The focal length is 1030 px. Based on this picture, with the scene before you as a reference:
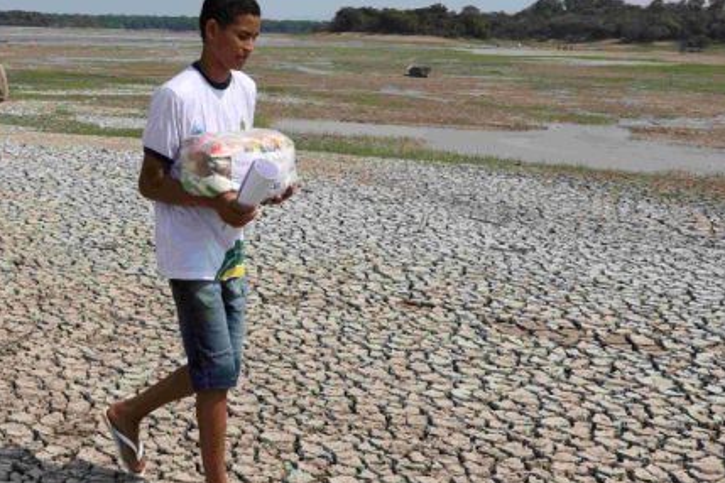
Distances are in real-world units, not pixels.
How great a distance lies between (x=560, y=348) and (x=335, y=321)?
6.05 ft

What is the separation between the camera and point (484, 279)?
11.1 meters

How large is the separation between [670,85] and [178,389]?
1990 inches

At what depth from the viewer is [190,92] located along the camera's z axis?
4.61 metres

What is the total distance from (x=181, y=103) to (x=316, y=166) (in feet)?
47.1

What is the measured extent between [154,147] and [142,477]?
2.17 m

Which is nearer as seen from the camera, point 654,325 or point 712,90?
point 654,325

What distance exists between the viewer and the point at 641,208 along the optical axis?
1661cm

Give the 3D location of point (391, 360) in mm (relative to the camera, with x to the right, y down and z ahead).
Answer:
(197, 922, 8210)

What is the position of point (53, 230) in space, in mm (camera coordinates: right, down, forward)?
(-3642, -126, 11806)

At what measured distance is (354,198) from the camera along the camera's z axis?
15.7 meters

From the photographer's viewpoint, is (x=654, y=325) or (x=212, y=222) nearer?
(x=212, y=222)

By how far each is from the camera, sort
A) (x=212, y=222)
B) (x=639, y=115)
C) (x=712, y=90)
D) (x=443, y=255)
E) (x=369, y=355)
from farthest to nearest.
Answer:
(x=712, y=90) → (x=639, y=115) → (x=443, y=255) → (x=369, y=355) → (x=212, y=222)

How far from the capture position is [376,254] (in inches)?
465

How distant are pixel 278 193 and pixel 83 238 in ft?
24.4

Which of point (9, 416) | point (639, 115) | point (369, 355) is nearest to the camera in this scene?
point (9, 416)

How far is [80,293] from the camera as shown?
30.5ft

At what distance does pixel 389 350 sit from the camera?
333 inches

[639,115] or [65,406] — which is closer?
[65,406]

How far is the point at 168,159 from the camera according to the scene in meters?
4.59

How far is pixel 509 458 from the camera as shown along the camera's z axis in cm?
656

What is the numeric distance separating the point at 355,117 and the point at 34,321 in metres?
23.4

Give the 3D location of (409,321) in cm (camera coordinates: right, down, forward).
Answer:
(38, 70, 930)
